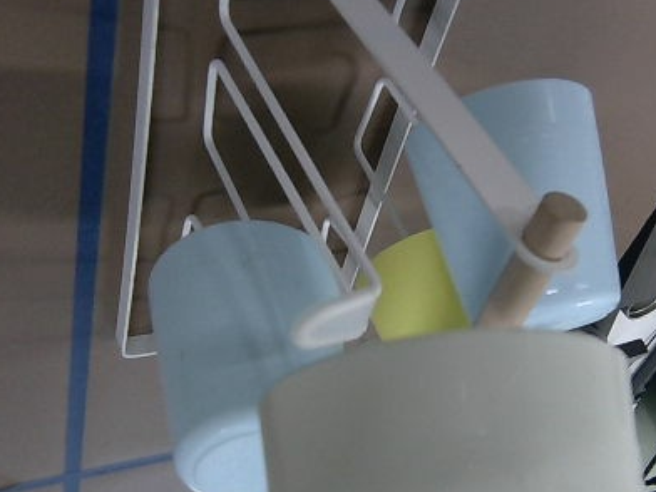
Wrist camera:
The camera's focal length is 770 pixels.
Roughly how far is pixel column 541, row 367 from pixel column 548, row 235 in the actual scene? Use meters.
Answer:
0.100 meters.
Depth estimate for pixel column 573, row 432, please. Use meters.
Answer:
0.110 meters.
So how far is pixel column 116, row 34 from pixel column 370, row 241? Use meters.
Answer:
0.190 meters.
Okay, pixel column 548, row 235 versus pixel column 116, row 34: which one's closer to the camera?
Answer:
Pixel column 548, row 235.
